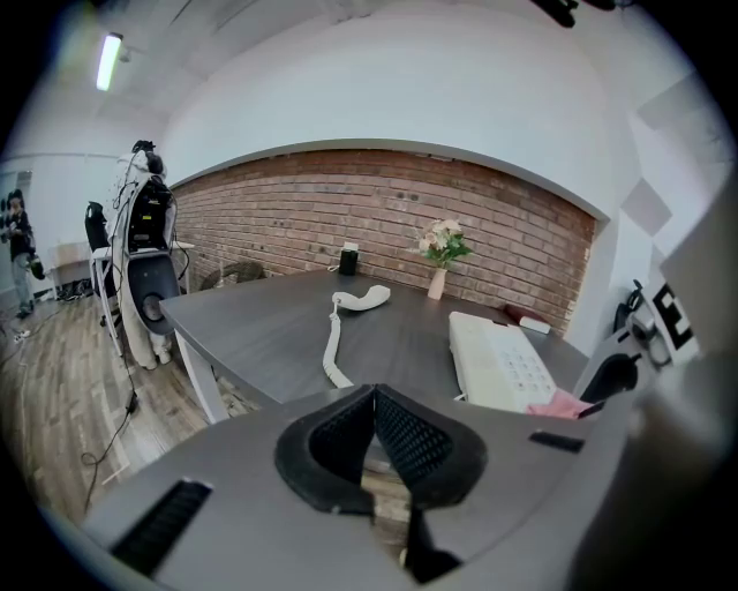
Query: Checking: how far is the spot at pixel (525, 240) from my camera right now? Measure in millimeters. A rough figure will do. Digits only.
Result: 683
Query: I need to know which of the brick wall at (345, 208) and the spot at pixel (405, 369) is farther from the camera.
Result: brick wall at (345, 208)
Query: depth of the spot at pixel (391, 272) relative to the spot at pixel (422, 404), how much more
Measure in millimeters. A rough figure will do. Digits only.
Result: 826
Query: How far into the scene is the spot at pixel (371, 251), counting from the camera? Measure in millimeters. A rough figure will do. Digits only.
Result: 905
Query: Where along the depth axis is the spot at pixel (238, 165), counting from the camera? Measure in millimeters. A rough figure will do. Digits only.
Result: 1006
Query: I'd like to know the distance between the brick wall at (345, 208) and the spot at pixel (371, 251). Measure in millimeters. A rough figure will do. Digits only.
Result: 285
